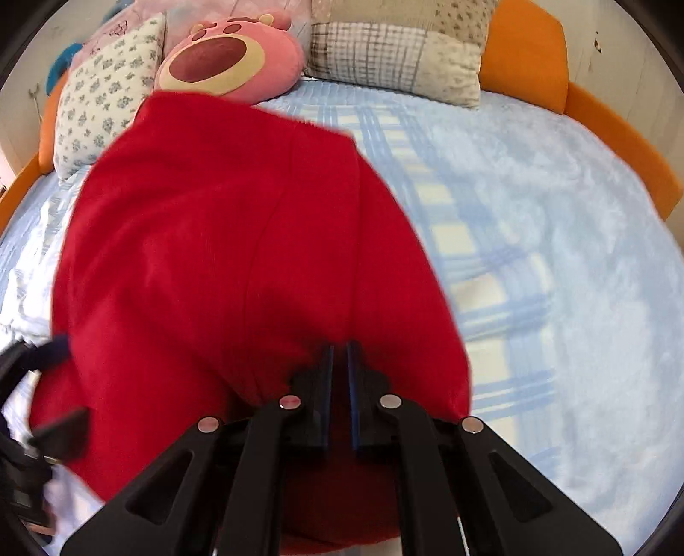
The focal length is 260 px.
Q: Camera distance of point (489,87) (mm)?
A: 470 millimetres
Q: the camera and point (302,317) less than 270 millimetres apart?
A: yes
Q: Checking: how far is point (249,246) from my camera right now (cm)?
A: 13 centimetres
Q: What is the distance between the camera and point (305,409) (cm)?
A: 7 centimetres
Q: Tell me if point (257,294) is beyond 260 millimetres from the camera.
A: no
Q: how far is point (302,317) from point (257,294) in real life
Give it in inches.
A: 1 inch
